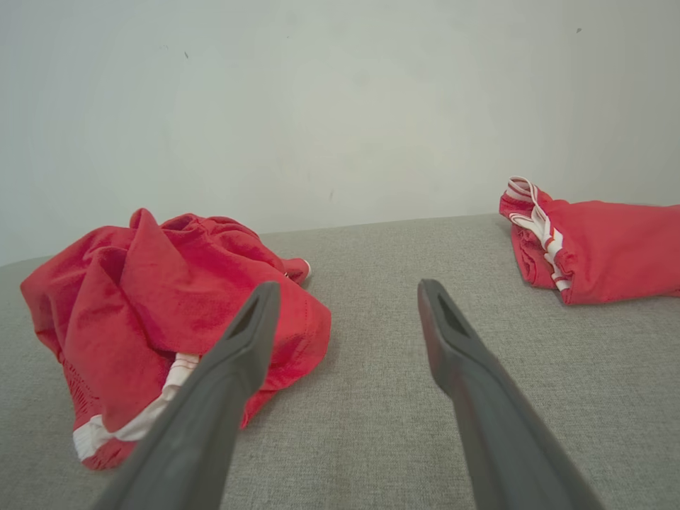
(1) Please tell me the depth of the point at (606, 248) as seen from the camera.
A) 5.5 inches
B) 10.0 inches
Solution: B) 10.0 inches
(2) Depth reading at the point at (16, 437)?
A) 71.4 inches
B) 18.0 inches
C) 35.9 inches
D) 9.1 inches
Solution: D) 9.1 inches
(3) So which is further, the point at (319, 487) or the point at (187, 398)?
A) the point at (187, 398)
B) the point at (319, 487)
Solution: B) the point at (319, 487)
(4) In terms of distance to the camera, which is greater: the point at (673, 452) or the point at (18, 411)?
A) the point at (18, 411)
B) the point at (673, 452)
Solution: A) the point at (18, 411)
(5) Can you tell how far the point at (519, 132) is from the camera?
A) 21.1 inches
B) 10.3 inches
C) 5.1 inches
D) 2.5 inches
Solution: A) 21.1 inches
